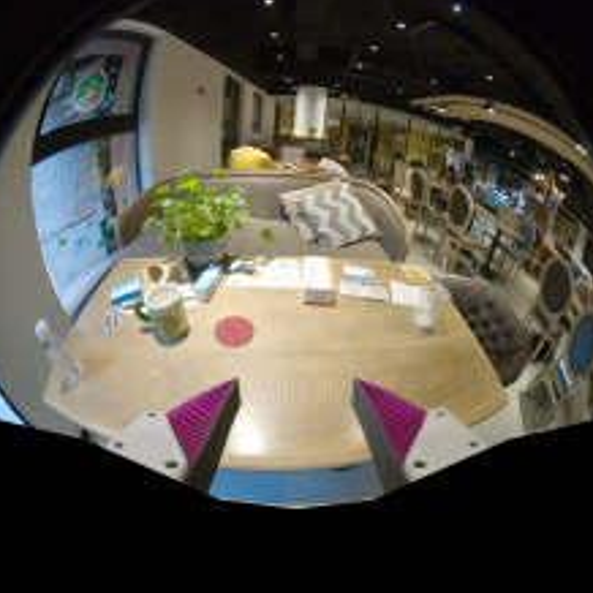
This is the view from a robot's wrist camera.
[request] Compute the depth of the patterned cushion located at 333,213 in camera coordinates.
[reply] The camera is 1.329 m from the patterned cushion located at 333,213.
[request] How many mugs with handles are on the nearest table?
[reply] One
[request] How far is the pale mug located at 167,314 from me, looking through this camera?
[reply] 0.416 m, roughly.
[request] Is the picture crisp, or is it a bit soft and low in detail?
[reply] A bit soft and low in detail
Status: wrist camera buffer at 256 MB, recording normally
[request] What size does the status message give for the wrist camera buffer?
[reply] 256 MB
[request] If you measured from the camera, how much farther would the potted green plant located at 197,218 be than the light wooden table located at 292,384?
[reply] I'd say 0.133 m.
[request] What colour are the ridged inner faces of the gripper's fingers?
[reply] Purple-magenta
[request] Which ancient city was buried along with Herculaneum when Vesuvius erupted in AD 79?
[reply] Pompeii was buried along with Herculaneum in that eruption.
[request] Work out which of the spot at pixel 477,259 and the spot at pixel 254,338 is closer to the camera.
[reply] Should be the spot at pixel 254,338.
